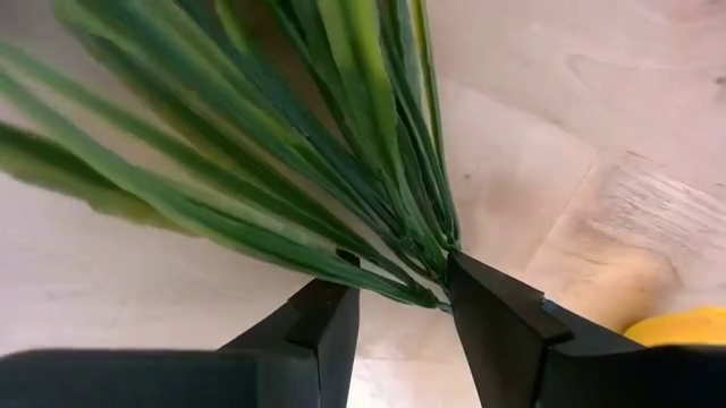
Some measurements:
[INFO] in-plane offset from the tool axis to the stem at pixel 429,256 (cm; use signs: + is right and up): [+1, +1]
